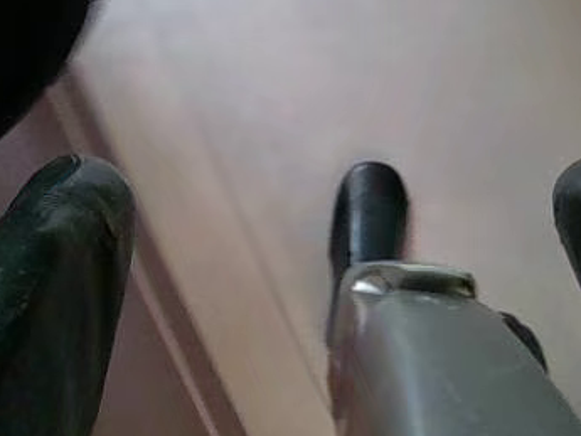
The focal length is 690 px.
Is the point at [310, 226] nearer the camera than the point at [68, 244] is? nope
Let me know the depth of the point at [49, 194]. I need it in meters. 0.086
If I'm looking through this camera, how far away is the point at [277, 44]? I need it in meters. 0.666
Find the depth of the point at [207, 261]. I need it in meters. 0.680
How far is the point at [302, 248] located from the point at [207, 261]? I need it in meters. 0.093
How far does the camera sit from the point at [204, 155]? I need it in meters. 0.674
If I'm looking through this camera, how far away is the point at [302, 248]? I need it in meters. 0.669
